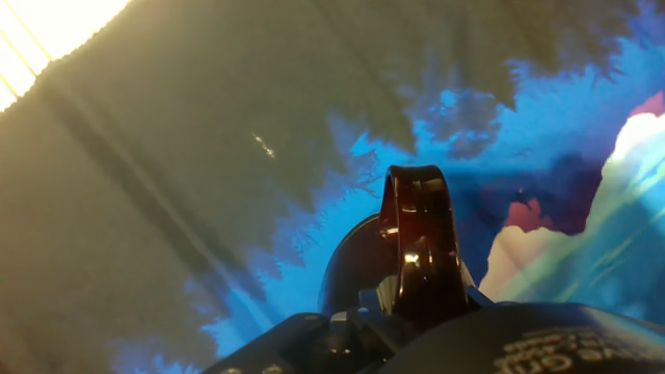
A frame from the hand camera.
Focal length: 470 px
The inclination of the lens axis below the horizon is 86°.
